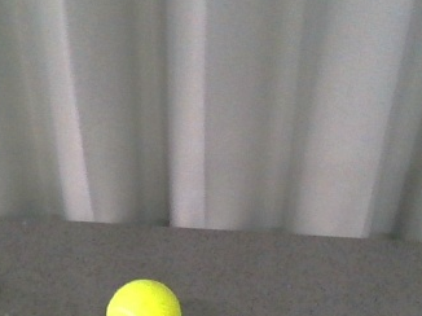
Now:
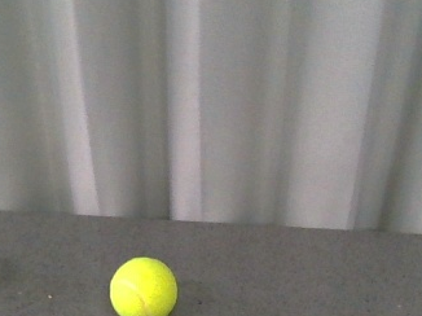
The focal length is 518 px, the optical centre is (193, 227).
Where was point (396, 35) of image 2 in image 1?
out of view
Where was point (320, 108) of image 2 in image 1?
[337, 107]
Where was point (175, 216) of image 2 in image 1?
[176, 222]
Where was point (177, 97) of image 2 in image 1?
[179, 95]
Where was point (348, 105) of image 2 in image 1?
[369, 105]
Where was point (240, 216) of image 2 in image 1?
[245, 223]
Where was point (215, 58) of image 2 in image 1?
[222, 53]
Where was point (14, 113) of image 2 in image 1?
out of view
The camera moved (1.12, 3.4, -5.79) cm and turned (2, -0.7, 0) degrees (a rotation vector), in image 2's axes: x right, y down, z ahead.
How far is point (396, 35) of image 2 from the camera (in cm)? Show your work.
Match in image 1: out of view, so can't triangulate
Estimated depth ≈ 59.8 cm
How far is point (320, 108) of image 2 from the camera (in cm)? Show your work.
Match in image 1: (337, 107)
Lens distortion: small
Without the rotation = (337, 107) rotated by (-2, 0.7, 0) degrees = (343, 126)
Parallax in x = 343 - 320 = 23 px
Pixels from centre = 343 - 193 = 150 px
Depth = (focal length * move right - pixels from centre * move ahead) / parallax = (518 * 1.12 - 150 * (-5.79)) / 23 = (580.16 - (-868.5)) / 23 = 1448.66 / 23 = 63.0 cm
